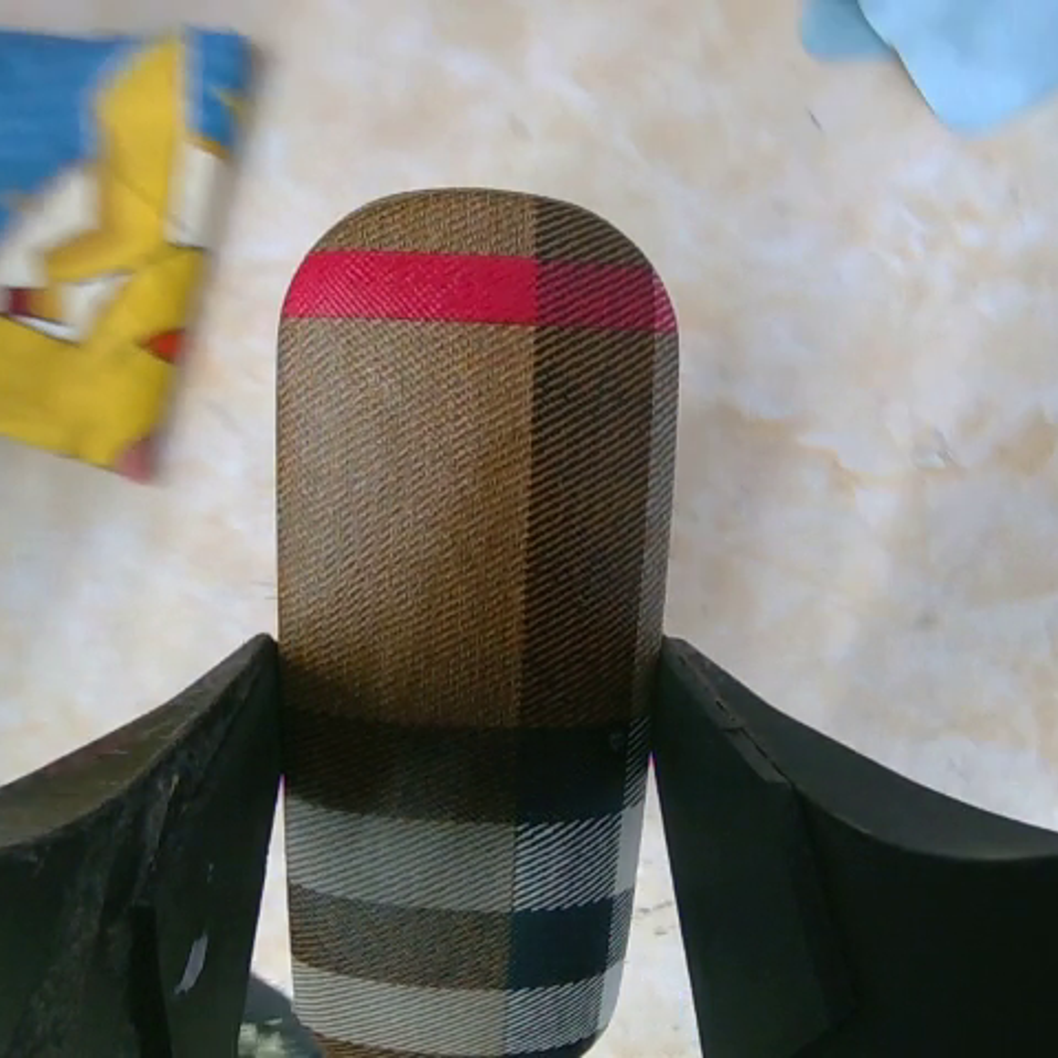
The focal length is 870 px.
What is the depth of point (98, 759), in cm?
9.1
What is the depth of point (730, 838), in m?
0.102
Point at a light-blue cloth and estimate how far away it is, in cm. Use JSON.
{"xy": [984, 60], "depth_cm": 26.5}
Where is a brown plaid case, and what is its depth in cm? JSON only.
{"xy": [481, 351], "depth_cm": 11.9}
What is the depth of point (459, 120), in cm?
33.5
